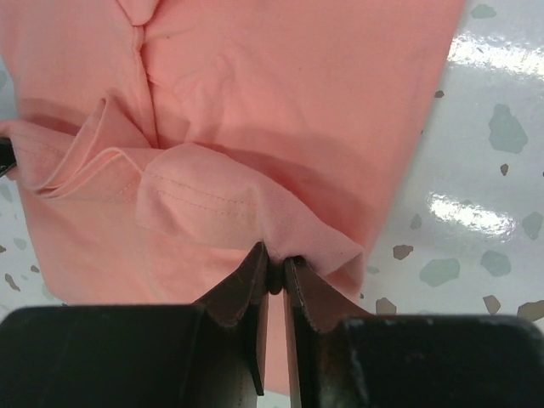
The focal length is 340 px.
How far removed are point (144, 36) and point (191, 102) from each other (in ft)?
0.13

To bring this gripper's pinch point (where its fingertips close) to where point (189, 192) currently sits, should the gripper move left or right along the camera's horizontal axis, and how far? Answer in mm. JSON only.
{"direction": "left", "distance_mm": 38}

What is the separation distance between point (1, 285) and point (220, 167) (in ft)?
0.98

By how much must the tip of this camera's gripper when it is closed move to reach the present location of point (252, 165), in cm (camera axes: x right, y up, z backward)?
(-1.2, 4.1, -2.3)

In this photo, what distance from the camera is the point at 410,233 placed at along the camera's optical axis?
0.563 feet

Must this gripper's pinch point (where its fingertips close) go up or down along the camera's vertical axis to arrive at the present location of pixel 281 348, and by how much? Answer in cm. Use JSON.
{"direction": "down", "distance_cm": 6.8}

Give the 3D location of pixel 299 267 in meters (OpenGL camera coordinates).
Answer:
(0.007, -0.019, -0.111)

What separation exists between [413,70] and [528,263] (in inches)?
4.26

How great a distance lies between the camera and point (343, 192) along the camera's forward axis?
0.16 meters

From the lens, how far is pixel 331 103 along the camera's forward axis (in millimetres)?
152

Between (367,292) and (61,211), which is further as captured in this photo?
(61,211)

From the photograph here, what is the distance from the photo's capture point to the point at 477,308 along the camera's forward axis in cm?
17.7

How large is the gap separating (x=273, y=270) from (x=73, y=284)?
7.27 inches

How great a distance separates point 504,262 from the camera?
16.3 cm

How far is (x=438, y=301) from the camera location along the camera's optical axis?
182 mm

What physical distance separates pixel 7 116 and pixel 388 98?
24.7cm

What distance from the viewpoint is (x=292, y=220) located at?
0.14 meters

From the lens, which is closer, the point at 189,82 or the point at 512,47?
the point at 512,47

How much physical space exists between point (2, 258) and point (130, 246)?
17.5 cm

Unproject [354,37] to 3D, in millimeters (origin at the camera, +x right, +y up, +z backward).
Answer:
(32, 73, -142)

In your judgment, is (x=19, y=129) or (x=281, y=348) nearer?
(x=19, y=129)

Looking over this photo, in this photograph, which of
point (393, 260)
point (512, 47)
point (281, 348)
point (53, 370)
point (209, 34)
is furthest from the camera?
point (281, 348)

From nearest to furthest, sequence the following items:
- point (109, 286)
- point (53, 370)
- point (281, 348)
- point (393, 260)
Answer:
point (53, 370)
point (393, 260)
point (281, 348)
point (109, 286)

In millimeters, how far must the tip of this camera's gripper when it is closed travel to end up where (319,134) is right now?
58

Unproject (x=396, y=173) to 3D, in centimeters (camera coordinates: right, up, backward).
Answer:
(5.5, 1.6, -15.5)

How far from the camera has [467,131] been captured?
5.74 inches

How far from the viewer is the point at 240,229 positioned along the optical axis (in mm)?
145
